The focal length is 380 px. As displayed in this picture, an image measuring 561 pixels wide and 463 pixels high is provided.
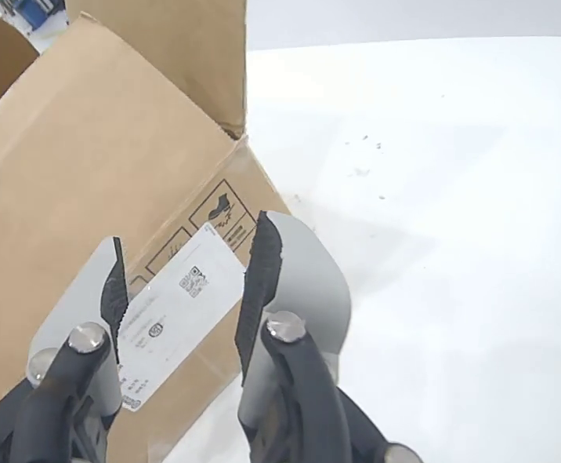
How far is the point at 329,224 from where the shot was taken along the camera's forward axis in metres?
0.369

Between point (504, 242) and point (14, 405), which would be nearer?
point (14, 405)

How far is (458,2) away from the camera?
147.1 cm

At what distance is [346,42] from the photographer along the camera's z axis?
63.84 inches

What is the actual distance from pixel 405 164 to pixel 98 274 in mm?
329

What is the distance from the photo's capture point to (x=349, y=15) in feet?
5.644

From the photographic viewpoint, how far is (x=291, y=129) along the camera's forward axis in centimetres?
47.4

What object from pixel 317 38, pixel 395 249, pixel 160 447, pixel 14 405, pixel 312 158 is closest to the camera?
pixel 14 405

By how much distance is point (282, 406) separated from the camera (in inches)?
2.99

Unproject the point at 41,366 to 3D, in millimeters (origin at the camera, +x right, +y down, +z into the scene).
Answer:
(-52, 30, 72)

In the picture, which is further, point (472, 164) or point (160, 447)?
point (472, 164)

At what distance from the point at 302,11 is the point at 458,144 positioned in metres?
1.853

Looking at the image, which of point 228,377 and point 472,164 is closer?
point 228,377

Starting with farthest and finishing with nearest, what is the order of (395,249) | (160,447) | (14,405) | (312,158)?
(312,158) → (395,249) → (160,447) → (14,405)

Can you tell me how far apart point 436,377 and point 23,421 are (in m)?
0.262

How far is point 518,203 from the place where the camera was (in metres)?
0.314

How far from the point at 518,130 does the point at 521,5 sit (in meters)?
1.295

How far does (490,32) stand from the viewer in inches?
51.93

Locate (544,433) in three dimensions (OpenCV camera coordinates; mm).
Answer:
(147, 113, 229)

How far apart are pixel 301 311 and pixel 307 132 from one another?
15.13 inches

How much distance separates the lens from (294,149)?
44.8cm

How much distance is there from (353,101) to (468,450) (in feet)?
1.148

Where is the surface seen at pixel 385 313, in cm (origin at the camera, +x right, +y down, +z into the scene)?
(7.6, 6.3, 30.3)
